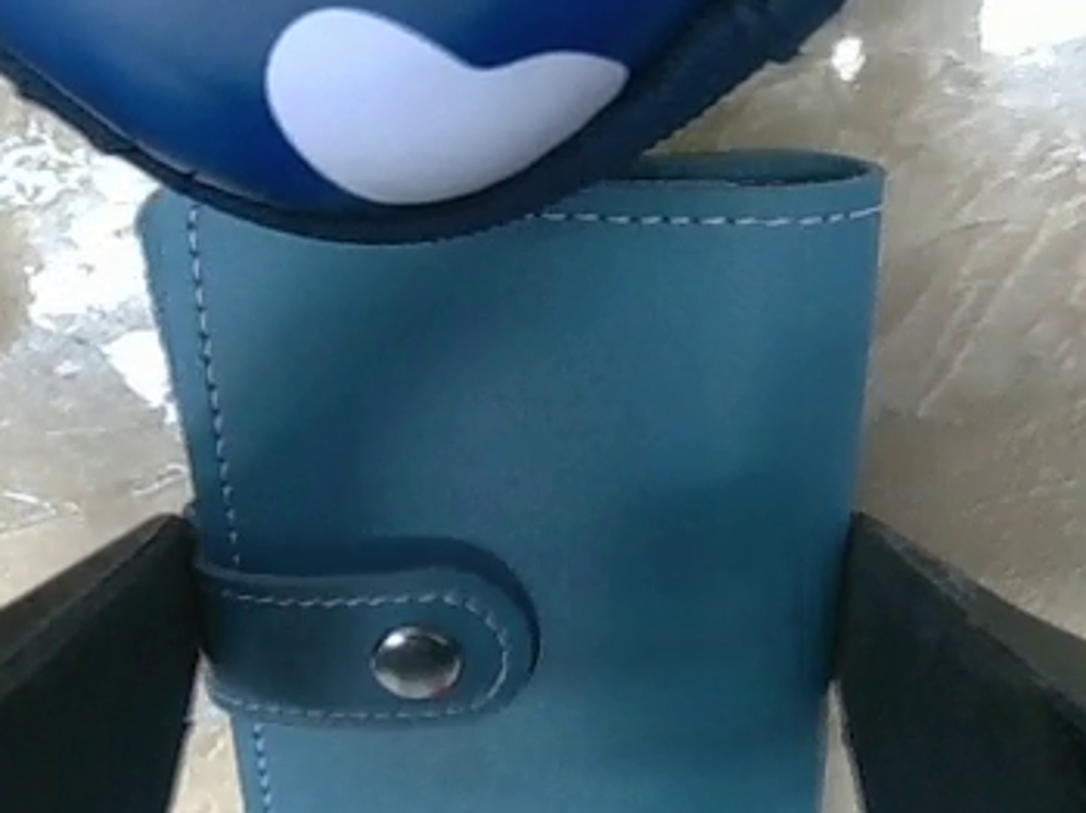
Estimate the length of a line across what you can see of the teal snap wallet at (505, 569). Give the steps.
Physical size ≈ 6.7 cm
Edges: (200, 569), (839, 569)
Apparent size = 839 - 200 = 639 px
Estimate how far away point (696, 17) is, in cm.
9.0
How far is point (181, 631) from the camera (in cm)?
12.4
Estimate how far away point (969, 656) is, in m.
0.097
